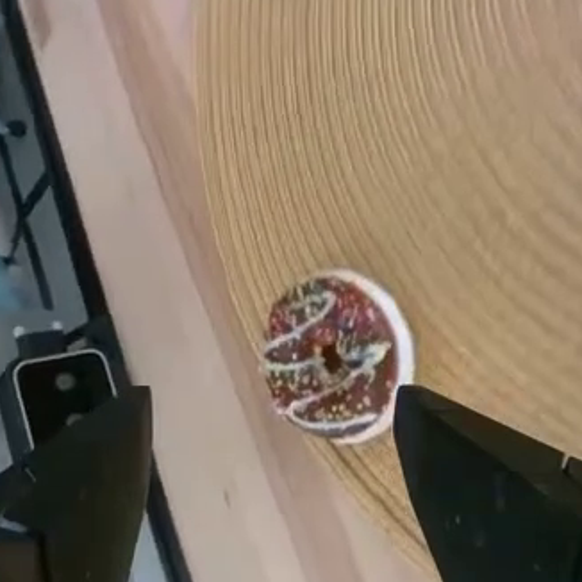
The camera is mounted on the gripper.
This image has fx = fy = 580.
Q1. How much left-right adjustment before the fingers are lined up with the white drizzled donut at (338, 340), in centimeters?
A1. right 1.9cm

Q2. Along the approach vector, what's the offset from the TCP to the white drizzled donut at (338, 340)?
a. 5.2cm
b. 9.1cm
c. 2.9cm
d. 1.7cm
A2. a.

